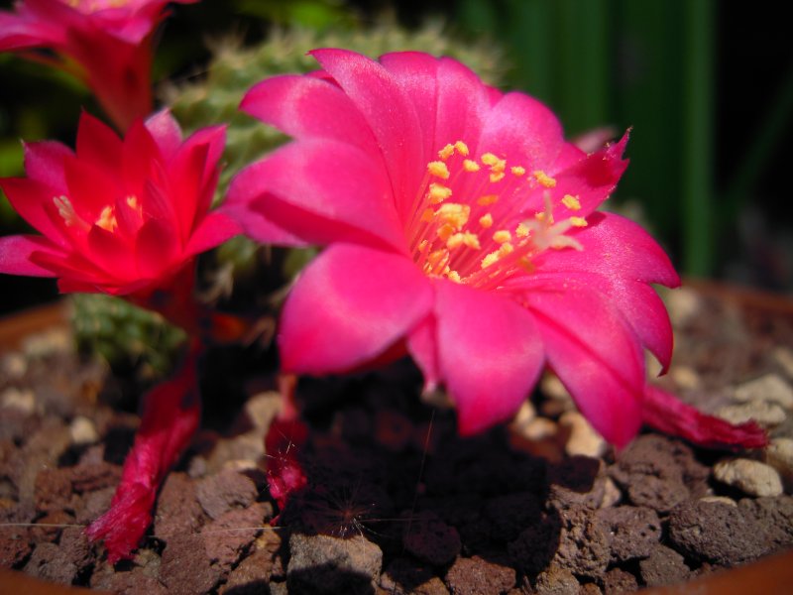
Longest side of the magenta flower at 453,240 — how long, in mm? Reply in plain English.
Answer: around 42 mm
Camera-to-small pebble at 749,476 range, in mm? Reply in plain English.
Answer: Its depth is about 100 mm.
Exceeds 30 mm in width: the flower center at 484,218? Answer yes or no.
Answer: no
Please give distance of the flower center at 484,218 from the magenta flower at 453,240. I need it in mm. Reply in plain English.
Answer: Estimated: 5 mm.
